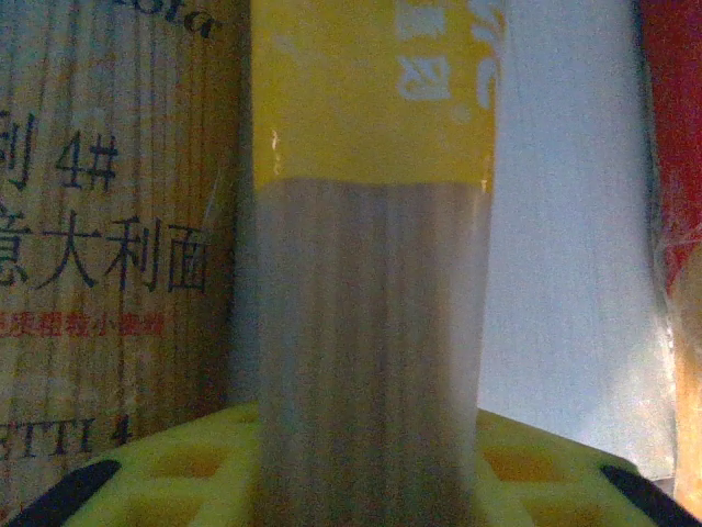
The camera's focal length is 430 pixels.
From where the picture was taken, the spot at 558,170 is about 14.3cm away.
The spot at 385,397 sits 5.9cm from the camera.
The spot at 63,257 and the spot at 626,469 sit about 10.1cm from each other.
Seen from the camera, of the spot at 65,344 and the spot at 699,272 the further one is the spot at 699,272.
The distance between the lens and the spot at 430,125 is 6.1cm.
